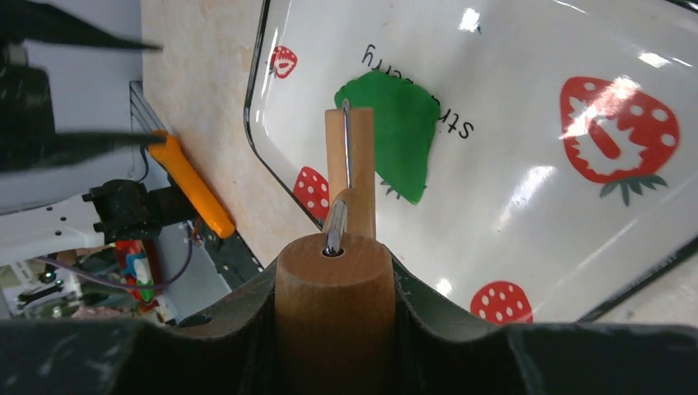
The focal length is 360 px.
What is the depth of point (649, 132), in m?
0.169
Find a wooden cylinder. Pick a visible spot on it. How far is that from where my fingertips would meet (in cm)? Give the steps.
Where the fingertips would meet: pixel (339, 249), depth: about 14.9 cm
Wooden cylinder: pixel (335, 291), depth: about 8.1 cm
Ahead = object depth - fingertip depth = 8.1 - 14.9 = -6.8 cm
Right of the fingertips: about 0.1 cm
Down from the fingertips: about 0.0 cm
Distance = sqrt(ahead^2 + right^2 + down^2) = sqrt((-6.8)^2 + 0.1^2 + 0.0^2) = 6.8 cm
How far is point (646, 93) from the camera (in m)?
0.166
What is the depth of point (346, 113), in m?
0.206
